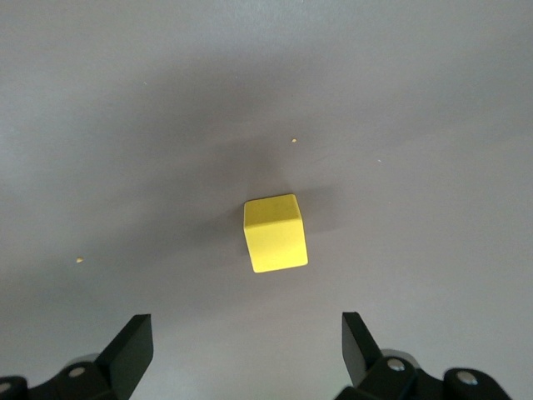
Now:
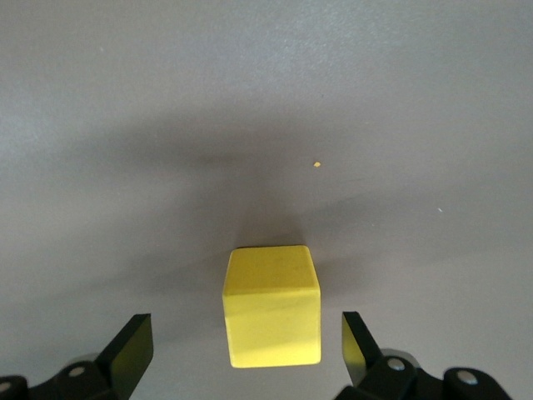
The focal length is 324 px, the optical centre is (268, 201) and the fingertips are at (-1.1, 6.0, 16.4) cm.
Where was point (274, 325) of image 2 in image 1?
[277, 243]
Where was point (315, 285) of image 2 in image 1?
[299, 217]
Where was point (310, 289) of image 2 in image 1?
[296, 220]
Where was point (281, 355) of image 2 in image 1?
[284, 261]
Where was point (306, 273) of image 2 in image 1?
[293, 211]
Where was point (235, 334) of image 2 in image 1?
[254, 252]
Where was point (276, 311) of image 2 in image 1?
[277, 235]
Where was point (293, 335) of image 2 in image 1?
[289, 248]
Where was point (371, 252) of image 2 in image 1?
[337, 192]
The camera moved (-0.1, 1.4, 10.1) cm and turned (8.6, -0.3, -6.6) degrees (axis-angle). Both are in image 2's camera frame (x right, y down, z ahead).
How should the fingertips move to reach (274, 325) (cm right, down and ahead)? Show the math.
Same point in image 1: (277, 243)
Lens distortion: small
With the camera's turn undone = (277, 243) rotated by (-8.6, 0.3, 6.6) degrees = (271, 295)
Disparity in y = 295 - 325 = -30 px
Pixels from centre = 295 - 201 = 94 px
Depth = (focal length · move down - pixels from centre · move ahead) / disparity = (324 · 1.4 - 94 · 10.1) / (-30) = (453.6 - 949.4) / (-30) = -495.8 / (-30) = 16.5 cm
Right of the camera = (x - centre x) · depth / focal length = (274 - 268) · 16.5 / 324 = 0.3 cm
Down from the camera = (y - centre y) · depth / focal length = (325 - 201) · 16.5 / 324 = 6.3 cm
From the fingertips = (right, down, depth) - fingertips = (0.3, 6.3, 16.5) - (-1.1, 6.0, 16.4) = (1.4, 0.3, 0.1) cm
Would closing now pinch that exact spot? yes
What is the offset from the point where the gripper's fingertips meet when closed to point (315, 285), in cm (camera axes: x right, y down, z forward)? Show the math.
Same point in image 1: (299, 217)
Lens distortion: small
With the camera's turn undone = (299, 217) rotated by (-8.6, 0.3, 6.6) degrees = (296, 270)
Disparity in x = 296 - 315 = -19 px
Pixels from centre = 296 - 268 = 28 px
Depth = (focal length · move right - pixels from centre · move ahead) / disparity = (324 · (-0.1) - 28 · 10.1) / (-19) = (-32.4 - 282.8) / (-19) = -315.2 / (-19) = 16.6 cm
Right of the camera = (x - centre x) · depth / focal length = (315 - 268) · 16.6 / 324 = 2.4 cm
Down from the camera = (y - centre y) · depth / focal length = (285 - 201) · 16.6 / 324 = 4.3 cm
From the fingertips = (right, down, depth) - fingertips = (2.4, 4.3, 16.6) - (-1.1, 6.0, 16.4) = (3.5, -1.7, 0.2) cm
Would closing now pinch that exact spot? maybe
